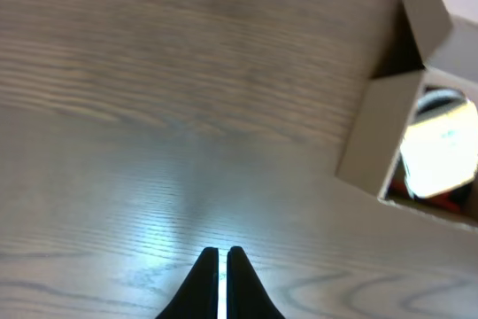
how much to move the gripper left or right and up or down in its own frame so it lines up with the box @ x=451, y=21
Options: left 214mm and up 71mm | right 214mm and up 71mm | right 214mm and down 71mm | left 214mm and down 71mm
right 214mm and up 71mm
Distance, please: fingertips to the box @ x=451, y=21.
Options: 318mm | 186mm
318mm
